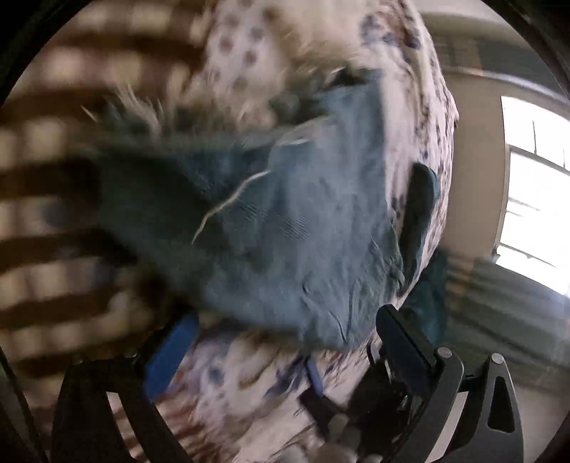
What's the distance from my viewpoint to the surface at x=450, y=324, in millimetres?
About 1284 mm.
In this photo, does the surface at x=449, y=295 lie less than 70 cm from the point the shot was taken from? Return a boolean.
false
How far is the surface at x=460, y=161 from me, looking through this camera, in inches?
Roughly 47.5 in from the viewpoint.
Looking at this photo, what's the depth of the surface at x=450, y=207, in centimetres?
133.0 cm.
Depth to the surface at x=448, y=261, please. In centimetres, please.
The depth is 130.4 cm.
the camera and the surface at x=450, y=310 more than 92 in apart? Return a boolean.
false
